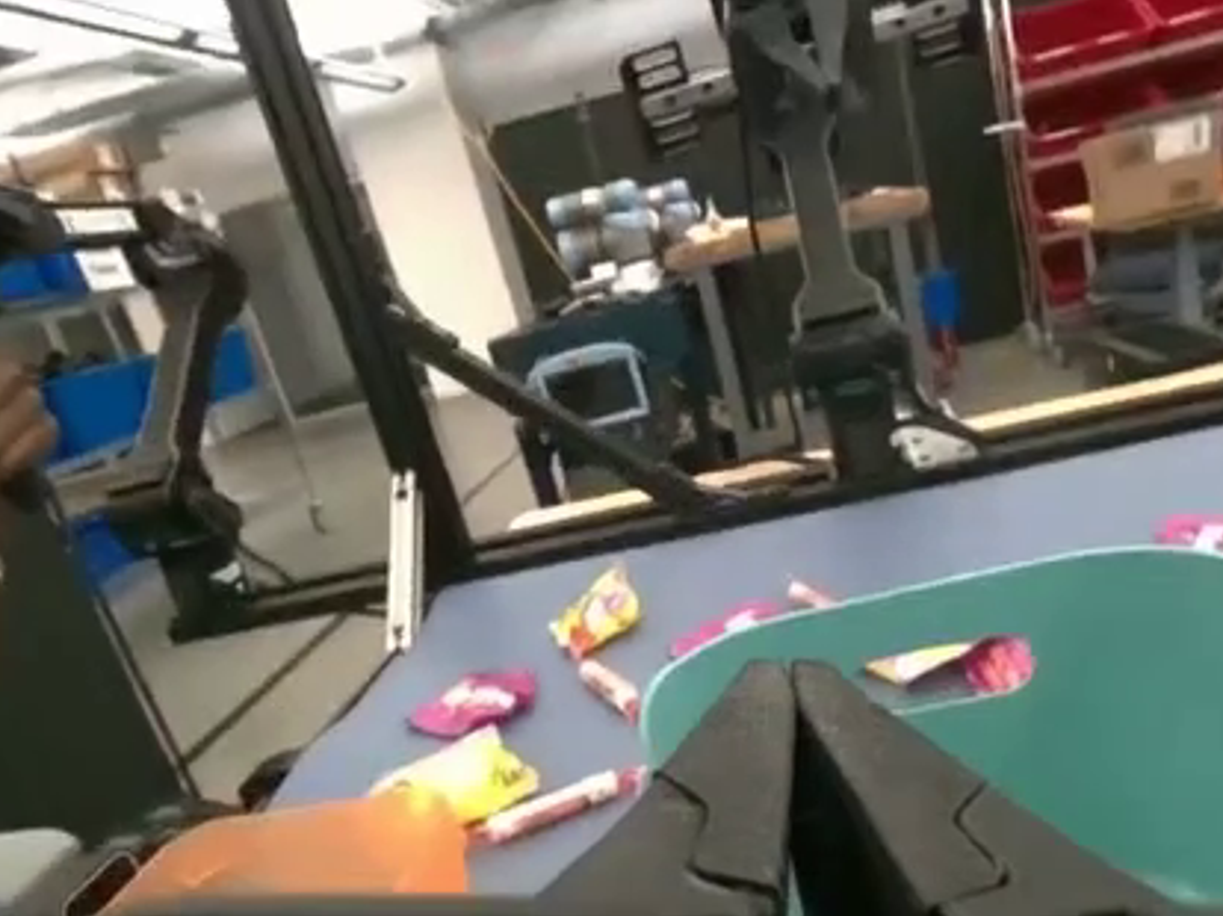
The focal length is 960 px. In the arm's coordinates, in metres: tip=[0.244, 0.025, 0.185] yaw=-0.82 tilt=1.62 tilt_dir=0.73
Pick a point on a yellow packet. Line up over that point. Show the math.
Yellow packet: pixel (474, 772)
Where the gripper would land: below the image
Error right in the image ~ -0.181 m
Error up in the image ~ 0.316 m
Image right, in the arm's axes = (cos(yaw), sin(yaw)) = (cos(-0.82), sin(-0.82)) = (0.682, -0.731)
Image up, in the arm's axes = (-sin(yaw), cos(yaw)) = (0.731, 0.682)
Move = error right * image right + error up * image up = -0.181 * (0.682, -0.731) + 0.316 * (0.731, 0.682) = (0.108, 0.348) m
Target = tip + move = (0.244, 0.025) + (0.108, 0.348) = (0.352, 0.373) m
Distance to move = sqrt(0.108**2 + 0.348**2) = 0.364 m
Lined up to begin with (within 0.02 m)? 0.364 >= 0.02, so no
